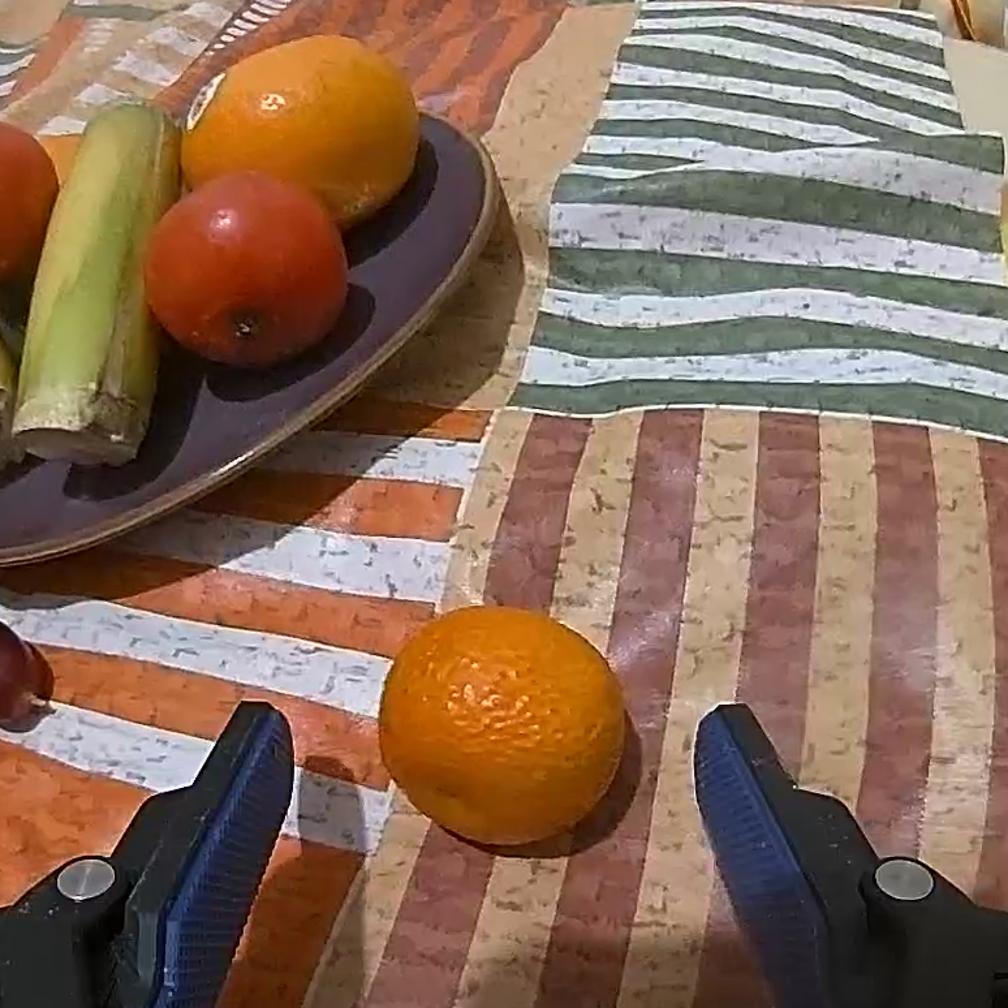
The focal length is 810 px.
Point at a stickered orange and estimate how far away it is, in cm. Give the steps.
Position in the image: (500, 711)
Endpoints: (386, 687), (617, 764)
Size in the image = √((617 − 386)² + (764 − 687)²) = 243 px
Real size ≈ 3.5 cm
Depth = focal length × real size ÷ size in the image = 810 × 3.5 ÷ 243 = 11.7 cm
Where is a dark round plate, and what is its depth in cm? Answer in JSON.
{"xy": [219, 418], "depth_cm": 18.0}
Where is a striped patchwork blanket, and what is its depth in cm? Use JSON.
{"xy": [840, 377], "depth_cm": 16.1}
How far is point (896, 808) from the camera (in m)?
0.12
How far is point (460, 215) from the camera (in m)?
0.19
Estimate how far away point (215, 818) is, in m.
0.09
